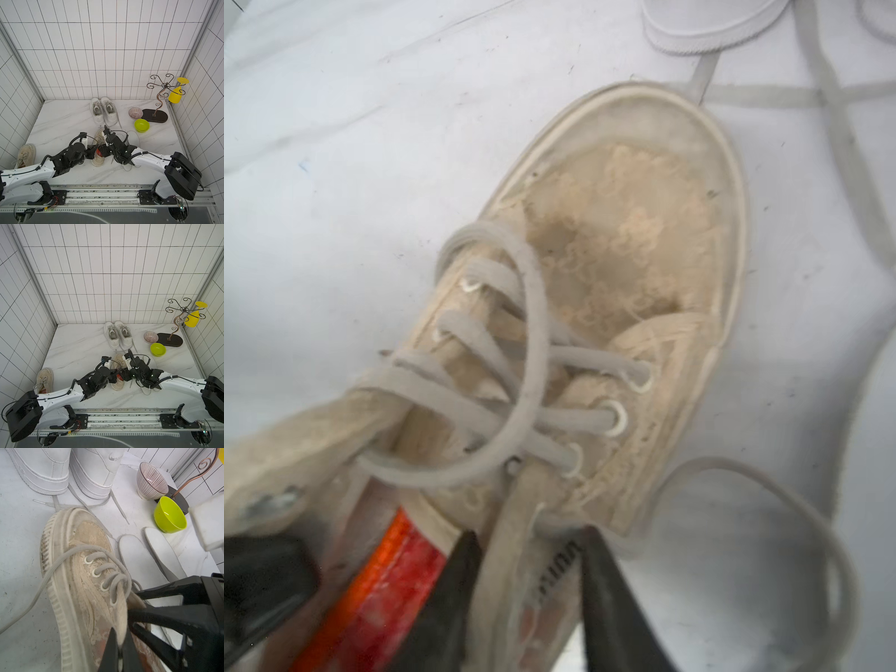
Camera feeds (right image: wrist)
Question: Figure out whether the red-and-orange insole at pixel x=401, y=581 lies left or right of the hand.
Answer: Left.

